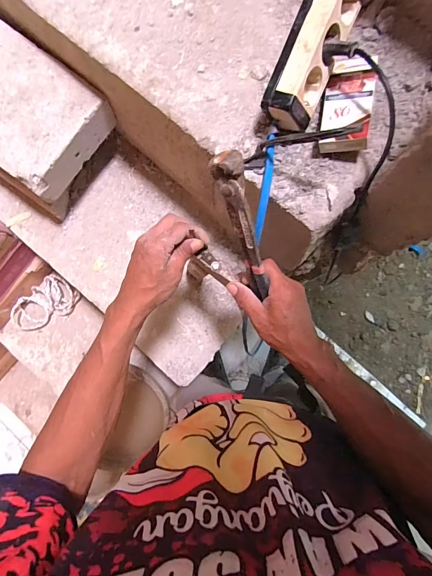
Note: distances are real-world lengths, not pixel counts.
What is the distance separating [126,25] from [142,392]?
2.221 feet

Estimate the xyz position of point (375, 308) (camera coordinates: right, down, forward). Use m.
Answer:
(0.697, 0.093, 1.491)

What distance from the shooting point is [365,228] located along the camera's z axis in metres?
0.480

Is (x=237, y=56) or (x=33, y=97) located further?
(x=33, y=97)

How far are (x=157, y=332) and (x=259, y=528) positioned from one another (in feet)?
1.468

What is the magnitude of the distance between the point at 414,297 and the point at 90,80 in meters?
1.520

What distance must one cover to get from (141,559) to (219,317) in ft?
1.545

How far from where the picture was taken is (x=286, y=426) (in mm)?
375

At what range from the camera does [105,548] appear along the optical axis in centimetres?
21.0

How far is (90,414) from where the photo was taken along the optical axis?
349mm

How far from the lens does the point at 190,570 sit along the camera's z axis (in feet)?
0.628

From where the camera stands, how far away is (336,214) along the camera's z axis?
41.7cm

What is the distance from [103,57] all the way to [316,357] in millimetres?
481

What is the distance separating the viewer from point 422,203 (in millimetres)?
374

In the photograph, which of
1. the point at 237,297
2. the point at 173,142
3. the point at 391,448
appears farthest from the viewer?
the point at 173,142

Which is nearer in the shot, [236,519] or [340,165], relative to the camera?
[236,519]

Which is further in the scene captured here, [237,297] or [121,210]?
[121,210]

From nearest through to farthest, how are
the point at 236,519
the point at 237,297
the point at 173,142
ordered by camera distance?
the point at 236,519 → the point at 237,297 → the point at 173,142

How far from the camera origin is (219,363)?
4.274 feet

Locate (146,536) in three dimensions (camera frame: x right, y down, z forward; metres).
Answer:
(-0.047, 0.166, 0.216)

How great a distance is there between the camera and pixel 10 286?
812 mm

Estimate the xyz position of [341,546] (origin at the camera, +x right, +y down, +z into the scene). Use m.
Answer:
(0.083, 0.172, 0.221)

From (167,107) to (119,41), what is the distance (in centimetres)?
11.9
